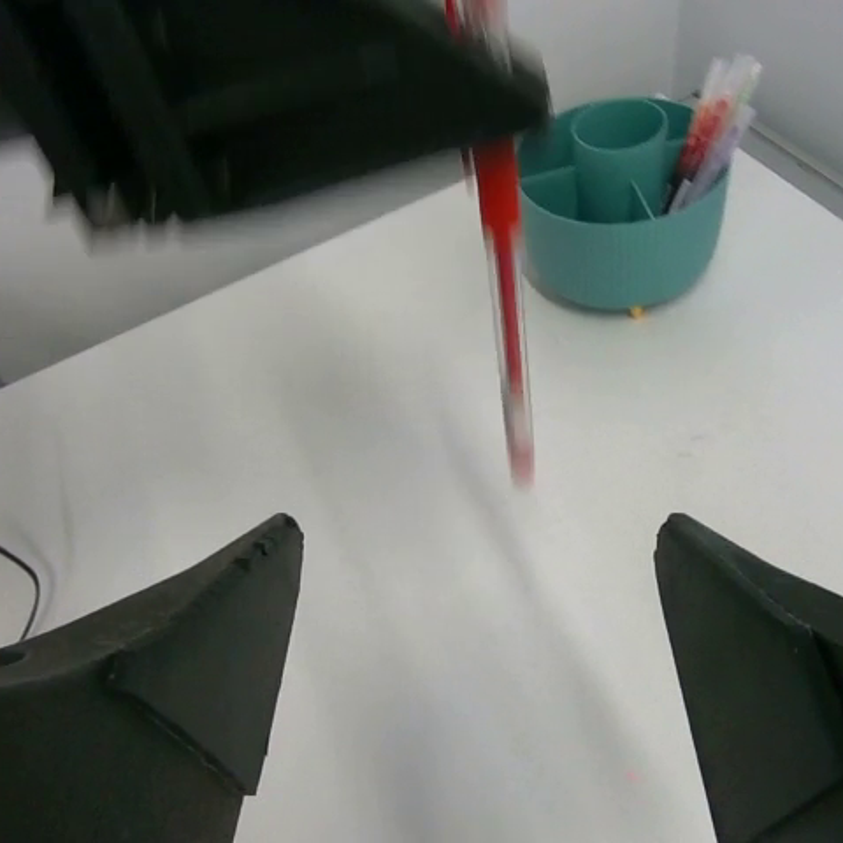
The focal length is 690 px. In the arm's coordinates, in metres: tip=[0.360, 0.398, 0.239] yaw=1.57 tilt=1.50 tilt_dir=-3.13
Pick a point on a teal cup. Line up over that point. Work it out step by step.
Teal cup: pixel (617, 132)
Spot straight below the gripper: (555, 774)
Gap right in the image ≈ 0.077 m
Gap up in the image ≈ 0.381 m
Image right, in the arm's axes = (cos(yaw), sin(yaw)) = (cos(1.57), sin(1.57)) = (0.001, 1.000)
Image up, in the arm's axes = (-sin(yaw), cos(yaw)) = (-1.000, 0.001)
Move = gap right × image right + gap up × image up = 0.077 × (0.001, 1.000) + 0.381 × (-1.000, 0.001) = (-0.381, 0.077) m
New position = tip + move = (0.360, 0.398) + (-0.381, 0.077) = (-0.021, 0.475) m
Distance to move = √((-0.381)² + 0.077²) = 0.389 m
Lined up to begin with (within 0.02 m)? 0.389 ≥ 0.02, so no
